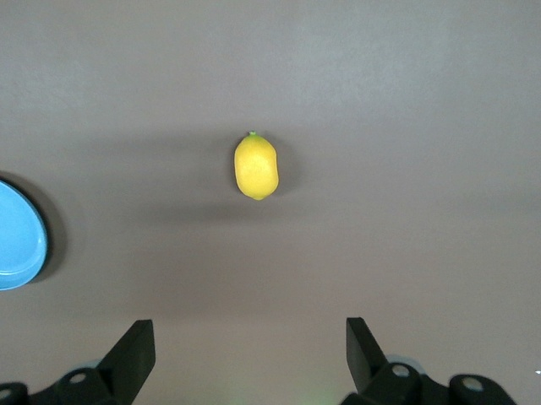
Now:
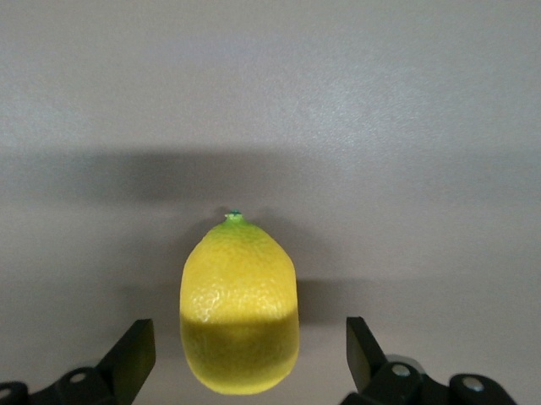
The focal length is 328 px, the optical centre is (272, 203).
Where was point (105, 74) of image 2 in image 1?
[205, 80]
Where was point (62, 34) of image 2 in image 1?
[189, 65]
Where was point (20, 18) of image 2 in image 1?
[174, 61]
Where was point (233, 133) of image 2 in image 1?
[255, 101]
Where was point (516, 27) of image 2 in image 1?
[364, 53]
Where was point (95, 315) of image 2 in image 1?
[202, 178]
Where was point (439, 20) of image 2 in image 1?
[333, 52]
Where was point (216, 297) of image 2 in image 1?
[252, 156]
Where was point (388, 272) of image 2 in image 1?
[319, 155]
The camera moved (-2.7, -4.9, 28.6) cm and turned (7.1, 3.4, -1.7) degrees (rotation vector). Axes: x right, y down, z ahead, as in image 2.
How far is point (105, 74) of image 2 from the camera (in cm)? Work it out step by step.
Match in image 1: (205, 80)
Lens distortion: small
Corrected for the turn = (205, 80) rotated by (-7.1, -3.4, 1.7) degrees = (190, 121)
Shift in x = 190 − 105 = 85 px
Pixels from centre = 190 − 272 = -82 px
Depth = (focal length × move right − pixels from centre × move ahead) / shift = (328 × (-2.7) − (-82) × 28.6) / 85 = (-885.6 − (-2345.2)) / 85 = 1459.6 / 85 = 17.2 cm
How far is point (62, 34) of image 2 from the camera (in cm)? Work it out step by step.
Match in image 1: (189, 65)
Lens distortion: small
Corrected for the turn = (189, 65) rotated by (-7.1, -3.4, 1.7) degrees = (175, 106)
Shift in x = 175 − 62 = 113 px
Pixels from centre = 175 − 272 = -97 px
Depth = (focal length × move right − pixels from centre × move ahead) / shift = (328 × (-2.7) − (-97) × 28.6) / 113 = (-885.6 − (-2774.2)) / 113 = 1888.6 / 113 = 16.7 cm
